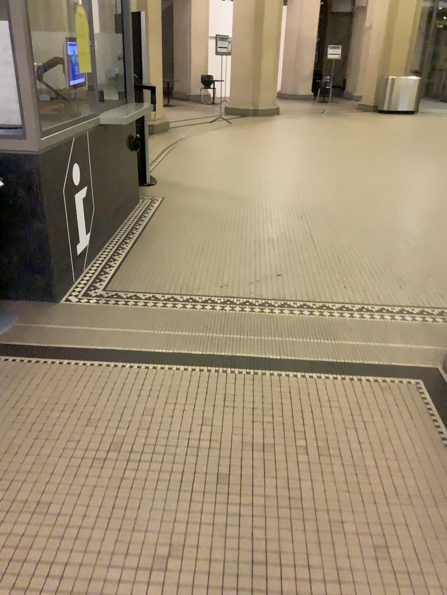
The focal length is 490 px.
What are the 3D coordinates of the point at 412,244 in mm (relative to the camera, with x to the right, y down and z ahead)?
(1653, -410, 4312)

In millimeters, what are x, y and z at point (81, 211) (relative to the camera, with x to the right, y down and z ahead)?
(-988, -558, 3463)

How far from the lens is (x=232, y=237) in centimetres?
432

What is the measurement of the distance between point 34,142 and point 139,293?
1.12 m

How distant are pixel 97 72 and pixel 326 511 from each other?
4291mm

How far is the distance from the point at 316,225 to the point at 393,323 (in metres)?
1.86

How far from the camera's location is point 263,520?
5.59 feet

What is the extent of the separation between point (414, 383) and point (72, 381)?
5.55 ft

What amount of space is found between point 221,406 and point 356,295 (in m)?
1.51

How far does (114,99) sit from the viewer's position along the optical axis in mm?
4492

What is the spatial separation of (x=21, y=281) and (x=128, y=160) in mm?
2189

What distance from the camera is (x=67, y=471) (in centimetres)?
187

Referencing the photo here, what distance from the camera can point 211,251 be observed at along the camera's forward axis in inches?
158

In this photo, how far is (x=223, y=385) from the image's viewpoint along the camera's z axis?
7.90 ft

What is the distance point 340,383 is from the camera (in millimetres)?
2451

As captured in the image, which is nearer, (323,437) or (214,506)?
(214,506)

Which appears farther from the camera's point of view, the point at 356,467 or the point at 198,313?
the point at 198,313

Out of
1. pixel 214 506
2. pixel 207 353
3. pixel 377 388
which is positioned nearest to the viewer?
pixel 214 506

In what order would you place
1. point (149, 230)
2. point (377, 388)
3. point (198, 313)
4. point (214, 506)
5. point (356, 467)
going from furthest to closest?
point (149, 230)
point (198, 313)
point (377, 388)
point (356, 467)
point (214, 506)

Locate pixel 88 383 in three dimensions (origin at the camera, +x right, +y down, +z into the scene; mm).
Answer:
(-646, 446, 2381)

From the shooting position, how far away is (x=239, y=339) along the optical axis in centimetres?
278

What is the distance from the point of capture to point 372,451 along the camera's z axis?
79.4 inches

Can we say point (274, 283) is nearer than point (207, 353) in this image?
No
